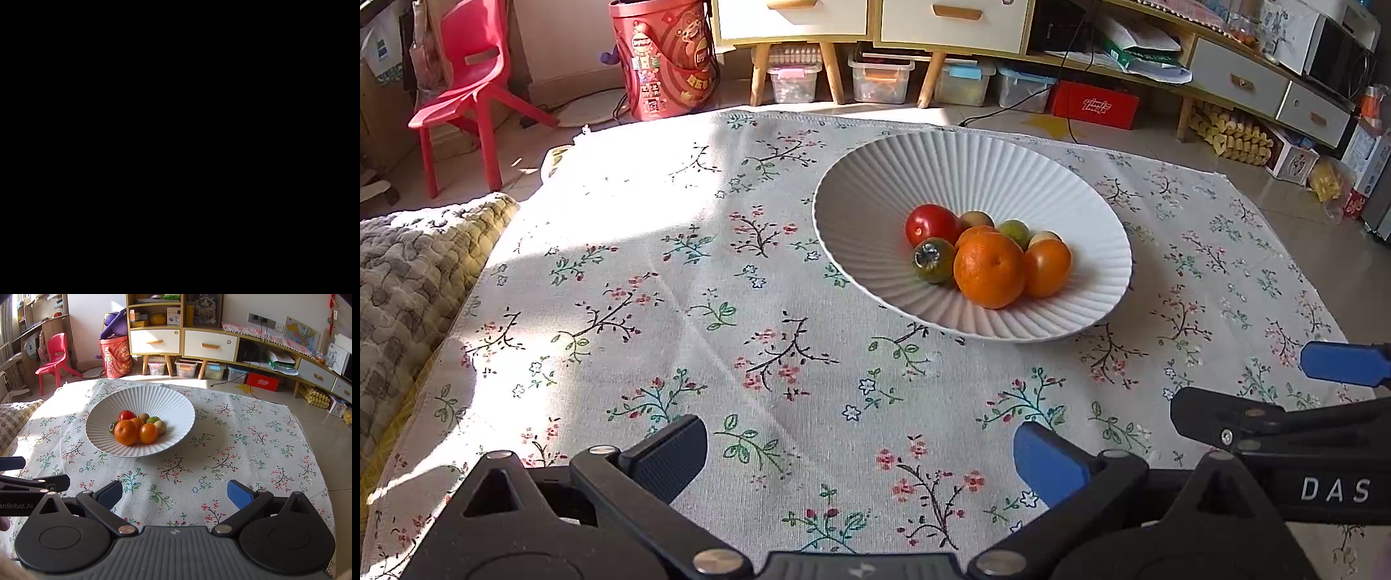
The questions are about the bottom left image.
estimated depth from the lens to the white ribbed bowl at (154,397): 35.8 centimetres.
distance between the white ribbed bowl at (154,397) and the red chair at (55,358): 146.1 centimetres.
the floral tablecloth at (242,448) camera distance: 30.1 centimetres.
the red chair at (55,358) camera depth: 106.7 centimetres.
